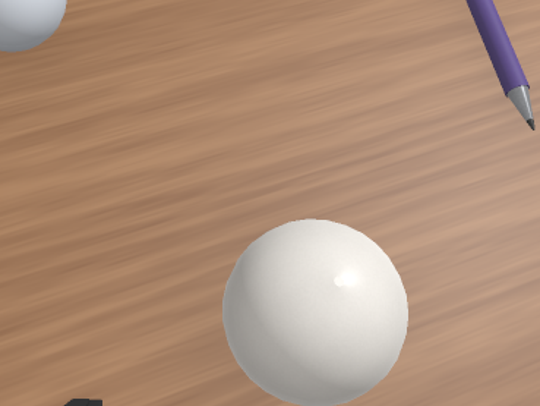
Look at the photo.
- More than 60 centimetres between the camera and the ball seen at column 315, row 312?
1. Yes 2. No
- 2
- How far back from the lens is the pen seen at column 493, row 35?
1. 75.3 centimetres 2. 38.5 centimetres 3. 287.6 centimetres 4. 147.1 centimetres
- 2
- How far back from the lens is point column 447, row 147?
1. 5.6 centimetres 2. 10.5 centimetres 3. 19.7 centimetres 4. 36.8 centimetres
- 4
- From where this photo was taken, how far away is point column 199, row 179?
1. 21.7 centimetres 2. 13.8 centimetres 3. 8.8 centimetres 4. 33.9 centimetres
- 4
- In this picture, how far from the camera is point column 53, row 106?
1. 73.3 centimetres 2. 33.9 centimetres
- 2
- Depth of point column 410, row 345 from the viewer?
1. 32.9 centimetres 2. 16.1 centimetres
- 1
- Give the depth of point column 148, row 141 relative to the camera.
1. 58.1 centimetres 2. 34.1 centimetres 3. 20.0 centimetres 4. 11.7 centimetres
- 2
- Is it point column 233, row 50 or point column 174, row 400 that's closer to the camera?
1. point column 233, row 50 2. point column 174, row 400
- 2
